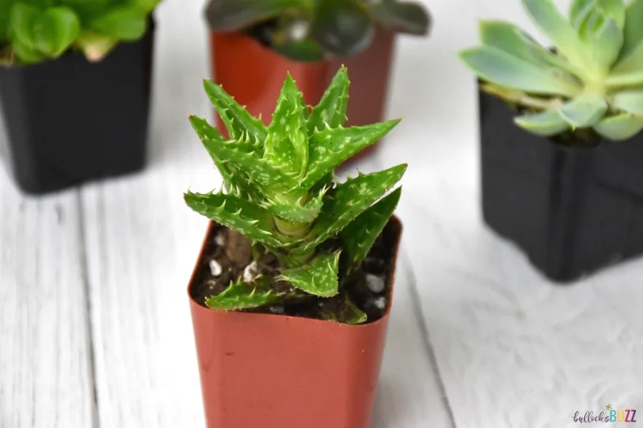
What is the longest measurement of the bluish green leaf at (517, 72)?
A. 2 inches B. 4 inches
A.
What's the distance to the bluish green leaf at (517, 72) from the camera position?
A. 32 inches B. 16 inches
B.
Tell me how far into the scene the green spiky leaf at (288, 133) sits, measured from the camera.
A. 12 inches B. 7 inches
A.
